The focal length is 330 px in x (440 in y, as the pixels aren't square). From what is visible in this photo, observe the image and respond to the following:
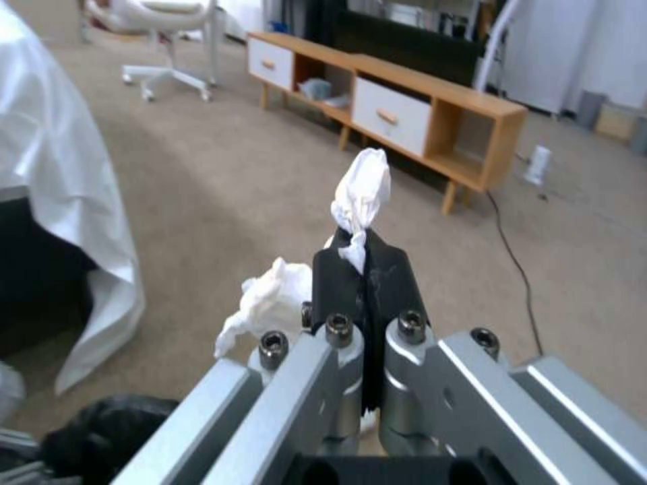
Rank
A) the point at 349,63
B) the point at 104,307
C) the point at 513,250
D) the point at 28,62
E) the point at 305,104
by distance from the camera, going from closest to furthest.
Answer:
the point at 28,62 → the point at 104,307 → the point at 513,250 → the point at 349,63 → the point at 305,104

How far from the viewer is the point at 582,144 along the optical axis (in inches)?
113.23

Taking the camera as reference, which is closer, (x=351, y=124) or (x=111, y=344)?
(x=111, y=344)

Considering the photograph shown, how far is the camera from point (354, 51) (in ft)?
7.038

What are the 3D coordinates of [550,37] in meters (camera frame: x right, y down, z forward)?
(2.391, -1.637, 3.435)

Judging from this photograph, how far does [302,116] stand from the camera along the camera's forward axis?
92.83 inches

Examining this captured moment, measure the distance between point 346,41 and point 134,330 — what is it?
6.222ft

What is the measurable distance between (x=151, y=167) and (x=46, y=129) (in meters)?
1.004

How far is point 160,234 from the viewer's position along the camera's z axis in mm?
1160

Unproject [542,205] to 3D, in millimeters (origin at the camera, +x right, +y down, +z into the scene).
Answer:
(1200, -160, 1791)

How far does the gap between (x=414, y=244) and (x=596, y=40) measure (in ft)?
11.753

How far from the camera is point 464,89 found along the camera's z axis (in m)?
1.631

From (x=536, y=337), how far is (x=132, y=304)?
1.139 m

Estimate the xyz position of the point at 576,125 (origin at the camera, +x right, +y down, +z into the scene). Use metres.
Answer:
(2.636, -0.930, 3.395)

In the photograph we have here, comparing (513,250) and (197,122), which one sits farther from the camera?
(197,122)

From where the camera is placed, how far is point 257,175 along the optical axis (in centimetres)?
159.1

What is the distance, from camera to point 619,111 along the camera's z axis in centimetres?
319.9

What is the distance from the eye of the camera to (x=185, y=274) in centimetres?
102.9

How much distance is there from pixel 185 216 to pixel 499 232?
53.28 inches

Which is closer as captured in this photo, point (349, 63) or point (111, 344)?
point (111, 344)

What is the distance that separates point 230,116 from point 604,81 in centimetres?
382.6

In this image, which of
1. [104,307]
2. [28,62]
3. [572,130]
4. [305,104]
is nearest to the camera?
[28,62]

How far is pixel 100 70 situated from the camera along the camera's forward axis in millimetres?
2626
